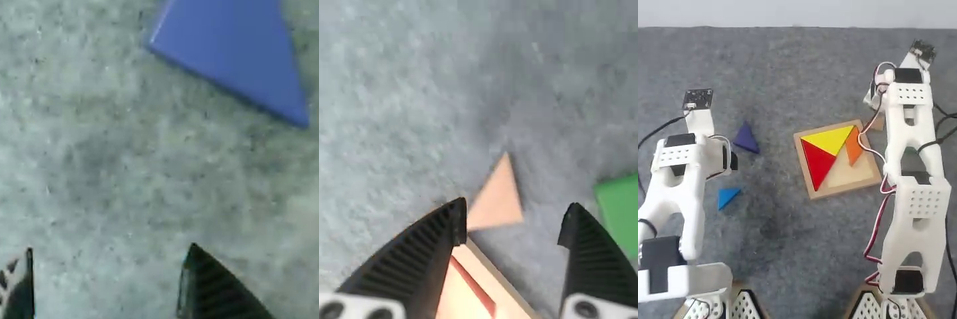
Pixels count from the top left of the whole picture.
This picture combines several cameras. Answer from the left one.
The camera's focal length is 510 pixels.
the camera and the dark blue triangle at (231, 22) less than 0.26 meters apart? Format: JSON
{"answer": true}

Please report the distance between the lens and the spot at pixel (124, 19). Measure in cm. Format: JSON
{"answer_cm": 13.7}

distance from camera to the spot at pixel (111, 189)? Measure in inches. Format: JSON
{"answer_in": 5.6}

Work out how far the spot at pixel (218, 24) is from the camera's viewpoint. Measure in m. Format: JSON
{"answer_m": 0.132}

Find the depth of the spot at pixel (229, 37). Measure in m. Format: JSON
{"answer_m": 0.133}

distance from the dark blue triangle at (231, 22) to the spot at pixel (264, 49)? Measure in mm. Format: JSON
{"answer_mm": 11}

